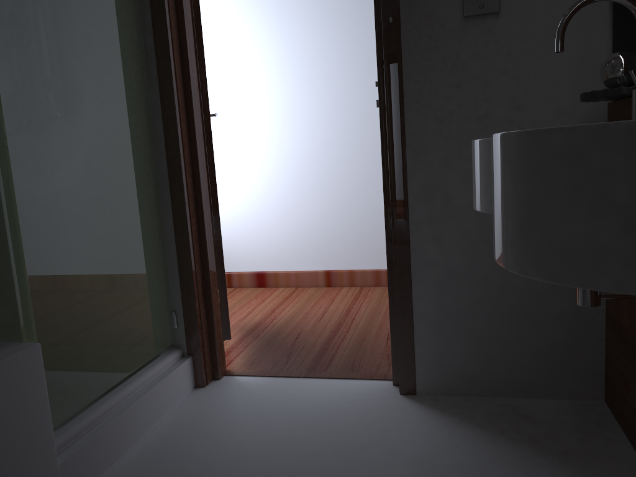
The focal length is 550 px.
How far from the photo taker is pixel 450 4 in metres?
1.71

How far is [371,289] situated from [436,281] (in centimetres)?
162

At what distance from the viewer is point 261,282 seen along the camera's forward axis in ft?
12.1

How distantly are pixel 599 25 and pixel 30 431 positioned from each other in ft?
6.21

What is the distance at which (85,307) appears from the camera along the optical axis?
5.26ft

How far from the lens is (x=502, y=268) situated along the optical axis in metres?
1.80

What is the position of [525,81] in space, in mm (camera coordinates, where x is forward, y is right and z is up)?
(1699, 639, 486)

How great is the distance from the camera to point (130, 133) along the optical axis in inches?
73.1

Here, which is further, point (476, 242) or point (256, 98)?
point (256, 98)

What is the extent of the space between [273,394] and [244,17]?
96.3 inches

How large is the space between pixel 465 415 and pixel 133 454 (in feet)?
3.42

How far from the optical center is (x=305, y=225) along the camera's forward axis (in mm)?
3584

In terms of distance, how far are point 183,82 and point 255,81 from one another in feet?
5.06

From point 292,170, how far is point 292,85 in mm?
531

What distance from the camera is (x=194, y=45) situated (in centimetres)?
206

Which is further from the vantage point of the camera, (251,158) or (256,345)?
(251,158)

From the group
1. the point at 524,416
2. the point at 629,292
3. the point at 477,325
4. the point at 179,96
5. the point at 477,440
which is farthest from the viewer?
the point at 179,96

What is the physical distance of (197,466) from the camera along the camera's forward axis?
158cm

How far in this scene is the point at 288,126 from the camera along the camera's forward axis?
3.51 m

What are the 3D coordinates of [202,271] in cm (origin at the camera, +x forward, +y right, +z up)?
(213, -45, -13)

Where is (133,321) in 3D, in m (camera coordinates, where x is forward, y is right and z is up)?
(1.84, -0.62, -0.28)

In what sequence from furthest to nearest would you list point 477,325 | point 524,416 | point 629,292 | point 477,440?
point 477,325, point 524,416, point 477,440, point 629,292

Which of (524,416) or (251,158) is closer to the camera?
(524,416)
